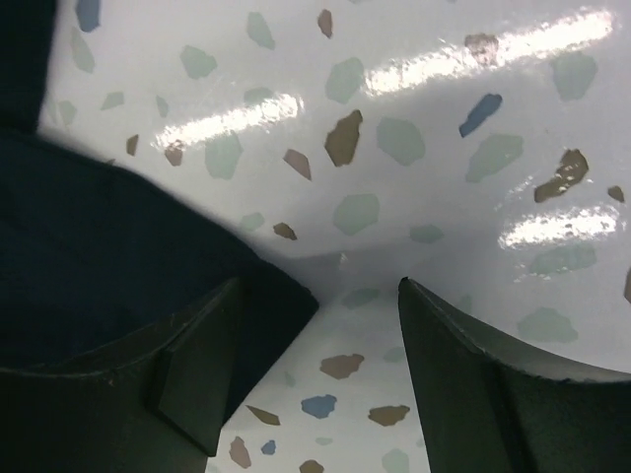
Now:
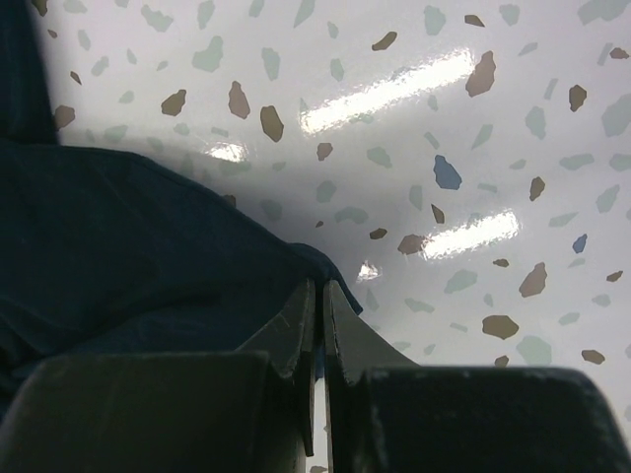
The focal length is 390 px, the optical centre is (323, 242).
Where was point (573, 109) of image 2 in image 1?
out of view
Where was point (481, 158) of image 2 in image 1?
out of view
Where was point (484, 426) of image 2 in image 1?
on the gripper
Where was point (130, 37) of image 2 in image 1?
out of view
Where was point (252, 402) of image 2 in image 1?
on the gripper
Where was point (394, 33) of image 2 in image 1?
out of view
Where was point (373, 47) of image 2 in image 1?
out of view
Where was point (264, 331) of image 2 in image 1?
on the gripper
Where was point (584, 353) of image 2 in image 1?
out of view
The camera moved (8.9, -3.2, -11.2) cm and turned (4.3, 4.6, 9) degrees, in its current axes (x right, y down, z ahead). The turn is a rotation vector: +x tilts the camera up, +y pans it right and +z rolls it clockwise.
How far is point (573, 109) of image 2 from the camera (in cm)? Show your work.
In image 1: out of view, so can't triangulate
Estimated depth ≈ 19.9 cm
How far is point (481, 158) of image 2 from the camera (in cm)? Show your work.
In image 1: out of view, so can't triangulate
Estimated depth ≈ 21.2 cm
